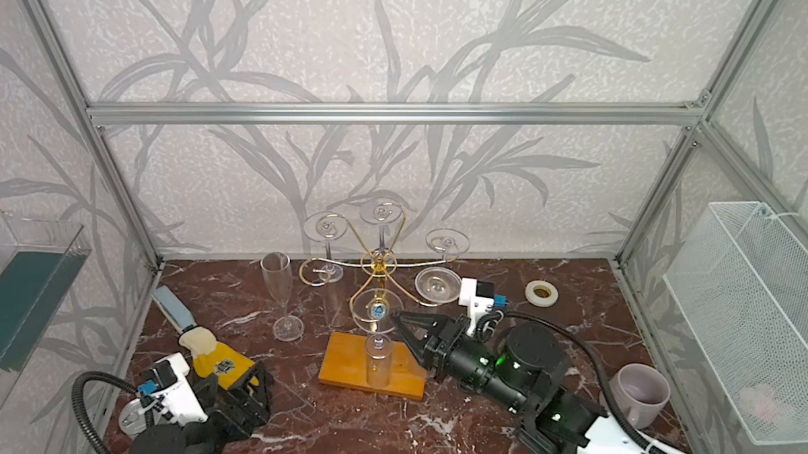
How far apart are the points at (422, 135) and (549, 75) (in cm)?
26.1
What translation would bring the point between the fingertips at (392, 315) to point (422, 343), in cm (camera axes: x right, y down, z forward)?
3.6, 3.4, -4.8
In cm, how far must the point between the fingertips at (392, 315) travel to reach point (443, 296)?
8.8
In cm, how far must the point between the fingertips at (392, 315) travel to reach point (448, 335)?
10.1
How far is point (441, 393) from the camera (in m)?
1.00
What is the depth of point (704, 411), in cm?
99.8
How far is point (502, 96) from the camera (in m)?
0.97
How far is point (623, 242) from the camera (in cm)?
124.8
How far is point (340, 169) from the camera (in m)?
1.09
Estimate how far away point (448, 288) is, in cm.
73.4
